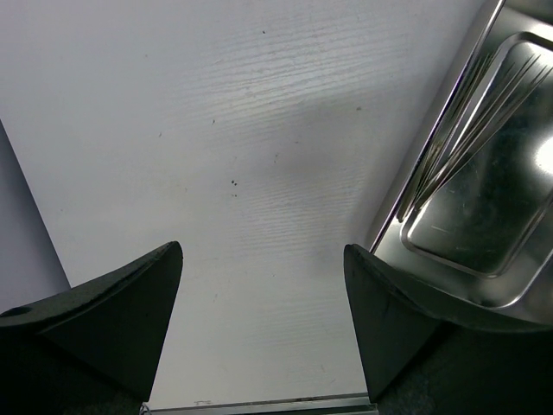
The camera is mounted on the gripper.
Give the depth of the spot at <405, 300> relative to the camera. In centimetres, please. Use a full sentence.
The z-distance from the camera to the spot at <405, 300> is 8.4 centimeters.
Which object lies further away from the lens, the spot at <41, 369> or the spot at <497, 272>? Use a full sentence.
Depth comparison of the spot at <41, 369> and the spot at <497, 272>: the farther is the spot at <497, 272>.
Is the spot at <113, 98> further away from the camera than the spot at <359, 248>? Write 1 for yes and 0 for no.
1
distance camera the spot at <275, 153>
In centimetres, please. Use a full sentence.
Relative to the camera, the spot at <275, 153> sits at a depth of 26.8 centimeters.
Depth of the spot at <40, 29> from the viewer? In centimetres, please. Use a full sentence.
The camera is separated from the spot at <40, 29> by 25.4 centimeters.
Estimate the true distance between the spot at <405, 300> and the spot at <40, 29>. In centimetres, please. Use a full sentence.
In the real scene, the spot at <405, 300> and the spot at <40, 29> are separated by 31.4 centimeters, point to point.
